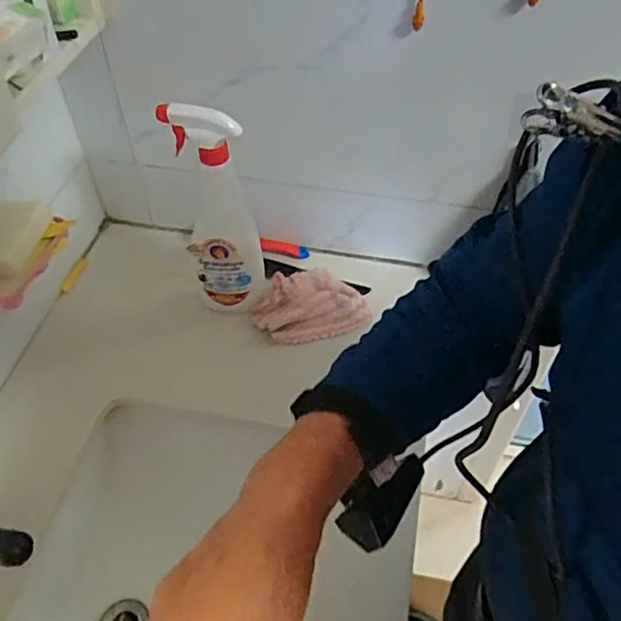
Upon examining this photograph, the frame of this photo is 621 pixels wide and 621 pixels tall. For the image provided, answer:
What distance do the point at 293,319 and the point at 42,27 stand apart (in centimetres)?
43.4

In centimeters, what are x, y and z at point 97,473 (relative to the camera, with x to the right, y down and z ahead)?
(-26.0, 19.9, 73.0)

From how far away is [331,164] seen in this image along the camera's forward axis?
2.562ft

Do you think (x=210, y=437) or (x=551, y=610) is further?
(x=210, y=437)

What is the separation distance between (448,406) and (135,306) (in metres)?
0.548

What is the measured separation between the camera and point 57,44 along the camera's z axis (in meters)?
0.601

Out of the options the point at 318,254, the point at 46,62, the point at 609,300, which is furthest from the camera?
the point at 318,254

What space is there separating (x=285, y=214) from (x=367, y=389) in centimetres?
48.8

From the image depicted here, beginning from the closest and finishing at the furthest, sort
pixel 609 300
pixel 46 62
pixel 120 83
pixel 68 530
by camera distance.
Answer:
pixel 609 300 < pixel 46 62 < pixel 68 530 < pixel 120 83

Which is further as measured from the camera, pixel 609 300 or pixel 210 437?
pixel 210 437

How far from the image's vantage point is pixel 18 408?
0.720m

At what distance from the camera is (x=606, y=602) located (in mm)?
280

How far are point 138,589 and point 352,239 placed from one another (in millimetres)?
548

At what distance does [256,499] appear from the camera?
338mm

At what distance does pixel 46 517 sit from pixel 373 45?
65.5 cm

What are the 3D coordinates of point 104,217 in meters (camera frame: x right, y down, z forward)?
(-0.322, -0.145, 0.934)

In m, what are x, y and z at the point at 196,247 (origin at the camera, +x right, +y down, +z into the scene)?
(-0.142, -0.079, 0.747)

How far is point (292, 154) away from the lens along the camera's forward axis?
0.773 meters

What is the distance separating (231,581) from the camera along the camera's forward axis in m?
0.303

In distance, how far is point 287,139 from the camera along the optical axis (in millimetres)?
758

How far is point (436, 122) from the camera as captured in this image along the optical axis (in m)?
0.709

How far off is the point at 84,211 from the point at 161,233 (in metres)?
0.117
